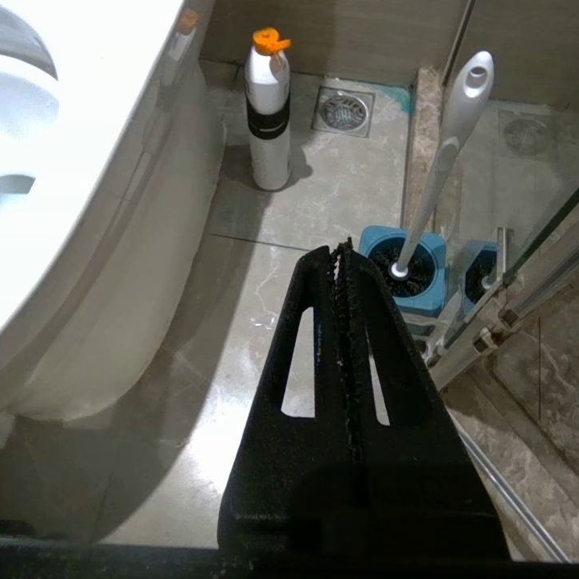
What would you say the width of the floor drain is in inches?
3.9 inches
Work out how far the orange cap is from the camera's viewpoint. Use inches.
23.1 inches
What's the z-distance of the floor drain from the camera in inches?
35.1 inches
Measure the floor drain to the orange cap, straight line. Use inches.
13.0 inches
